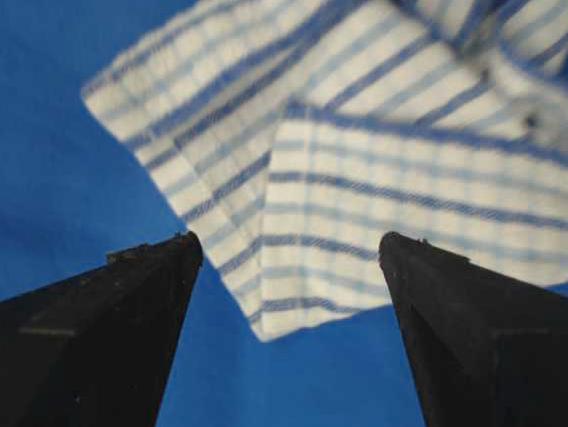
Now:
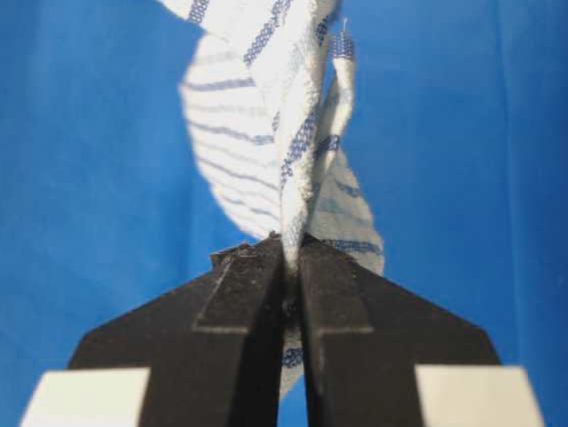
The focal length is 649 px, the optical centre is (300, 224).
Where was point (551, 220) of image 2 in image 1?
out of view
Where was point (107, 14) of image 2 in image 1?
out of view
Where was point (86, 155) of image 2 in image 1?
out of view
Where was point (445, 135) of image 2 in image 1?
out of view
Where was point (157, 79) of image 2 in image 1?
out of view
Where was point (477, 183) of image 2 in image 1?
out of view
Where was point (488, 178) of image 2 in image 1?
out of view
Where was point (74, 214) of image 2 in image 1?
[54, 23]
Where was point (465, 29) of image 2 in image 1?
out of view
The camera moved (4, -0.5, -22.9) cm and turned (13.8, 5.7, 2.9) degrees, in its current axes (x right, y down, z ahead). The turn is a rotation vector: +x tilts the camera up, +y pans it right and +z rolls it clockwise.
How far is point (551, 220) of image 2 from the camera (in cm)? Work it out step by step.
Same point in image 1: out of view, so can't triangulate
Depth: about 55.8 cm
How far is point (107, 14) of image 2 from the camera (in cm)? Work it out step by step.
Same point in image 1: out of view, so can't triangulate
Depth: about 54.3 cm
